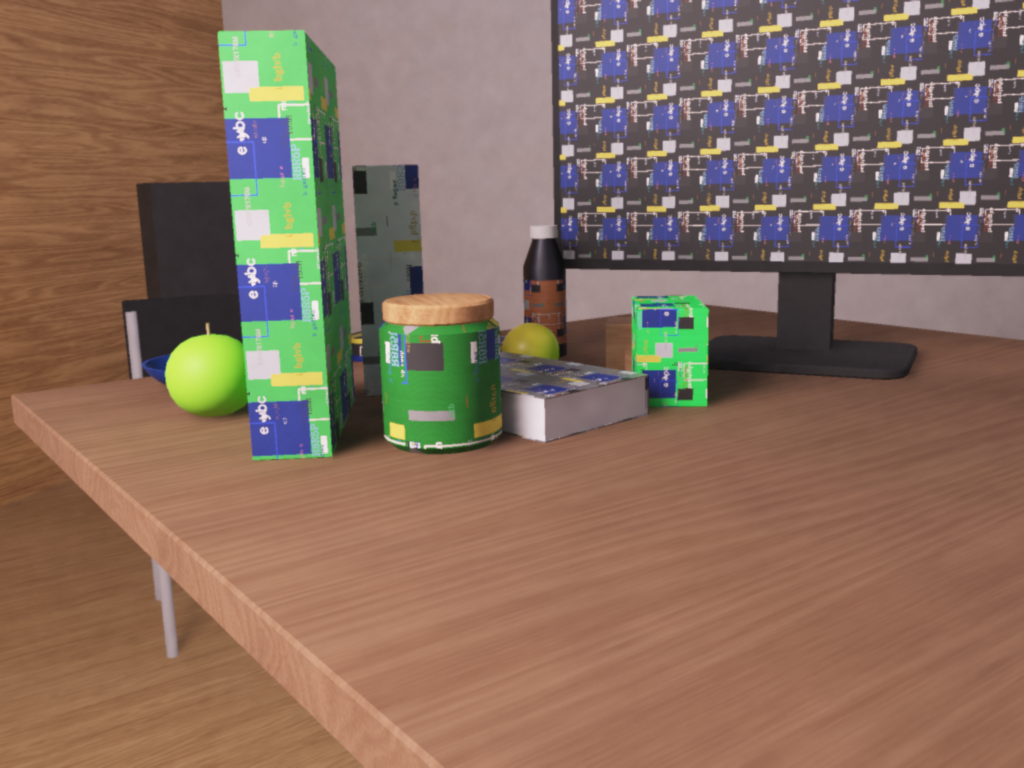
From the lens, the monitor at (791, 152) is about 99.0cm away.
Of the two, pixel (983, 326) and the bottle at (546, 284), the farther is pixel (983, 326).
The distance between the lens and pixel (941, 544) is 50.8cm.
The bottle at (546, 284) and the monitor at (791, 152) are 28.7cm apart.
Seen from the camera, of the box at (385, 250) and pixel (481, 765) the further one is the box at (385, 250).
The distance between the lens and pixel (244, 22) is 461.4cm.
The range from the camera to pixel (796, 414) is 79.4cm.
